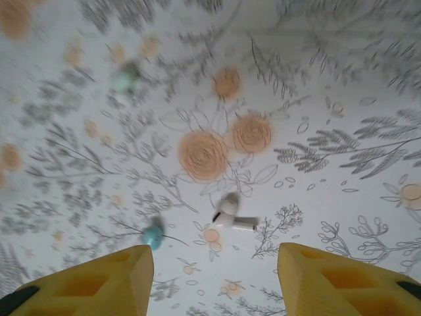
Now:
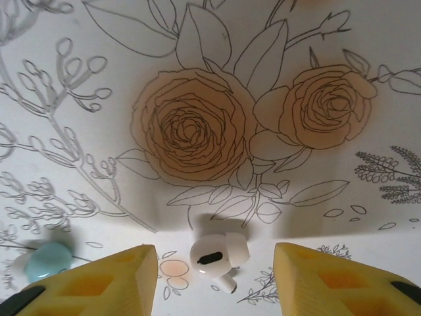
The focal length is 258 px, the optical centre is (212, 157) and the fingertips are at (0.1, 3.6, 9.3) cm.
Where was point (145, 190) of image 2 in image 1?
[189, 189]
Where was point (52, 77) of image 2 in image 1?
[151, 146]
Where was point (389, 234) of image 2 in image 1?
[314, 192]
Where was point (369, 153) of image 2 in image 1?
[279, 148]
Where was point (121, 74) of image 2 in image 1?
[173, 139]
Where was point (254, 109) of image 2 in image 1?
[223, 141]
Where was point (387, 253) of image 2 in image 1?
[321, 205]
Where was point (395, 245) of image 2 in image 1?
[322, 198]
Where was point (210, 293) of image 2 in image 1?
[234, 252]
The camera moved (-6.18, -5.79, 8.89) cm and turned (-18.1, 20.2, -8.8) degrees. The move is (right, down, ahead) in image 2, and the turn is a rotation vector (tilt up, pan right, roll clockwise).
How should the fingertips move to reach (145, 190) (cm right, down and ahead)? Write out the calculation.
In image 1: (189, 189)
Lens distortion: small
With the camera's turn undone = (189, 189) rotated by (18.1, -20.2, 8.8) degrees = (90, 93)
Disparity in y = 93 − 190 = -97 px
Pixels from centre = 93 − 157 = -64 px
Depth = (focal length × move down − pixels from centre × move ahead) / disparity = (258 × (-5.79) − (-64) × 8.89) / (-97) = (-1493.82 − (-568.96)) / (-97) = -924.86 / (-97) = 9.5 cm
Right of the camera = (x − centre x) × depth / focal length = (145 − 212) × 9.5 / 258 = -2.5 cm
Down from the camera = (y − centre y) × depth / focal length = (190 − 157) × 9.5 / 258 = 1.2 cm
Offset = (right, down, depth) − fingertips = (-2.5, 1.2, 9.5) − (0.1, 3.6, 9.3) = (-2.6, -2.4, 0.2) cm
Between the fingers? no
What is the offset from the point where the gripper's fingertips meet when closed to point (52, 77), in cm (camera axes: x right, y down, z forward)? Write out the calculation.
In image 1: (151, 146)
Lens distortion: small
With the camera's turn undone = (151, 146) rotated by (18.1, -20.2, 8.8) degrees = (41, 30)
Disparity in y = 30 − 77 = -47 px
Pixels from centre = 30 − 157 = -127 px
Depth = (focal length × move down − pixels from centre × move ahead) / disparity = (258 × (-5.79) − (-127) × 8.89) / (-47) = (-1493.82 − (-1129.03)) / (-47) = -364.79 / (-47) = 7.8 cm
Right of the camera = (x − centre x) × depth / focal length = (52 − 212) × 7.8 / 258 = -4.8 cm
Down from the camera = (y − centre y) × depth / focal length = (77 − 157) × 7.8 / 258 = -2.4 cm
Offset = (right, down, depth) − fingertips = (-4.8, -2.4, 7.8) − (0.1, 3.6, 9.3) = (-4.9, -6.0, -1.5) cm
Between the fingers? no
